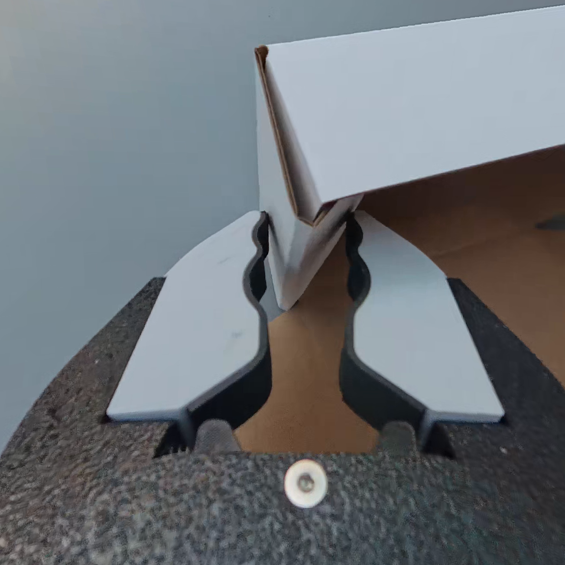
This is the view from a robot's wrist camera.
Ranking the grey table @ x=73, y=121 and point x=193, y=372 by distance from the camera, which comes out farther?
the grey table @ x=73, y=121
Which is at a greater distance from the camera, the cardboard box @ x=455, y=99 or point x=169, y=165?
point x=169, y=165
Please determine whether point x=38, y=563 is closer to the camera than point x=488, y=109. True or false?
true
How far does the grey table @ x=73, y=121 sit from the cardboard box @ x=455, y=99? Report lengths in centimeters.
roughly 20.0 centimetres
Which of point x=160, y=10 and point x=297, y=109 is the camera farther from?
point x=160, y=10
Estimate the camera's range to point x=343, y=389. Report lengths in centimeters.
roughly 8.2 centimetres
Checking: how far is point x=488, y=109 from point x=193, y=372? Report lengths in centimeters.
roughly 9.7 centimetres
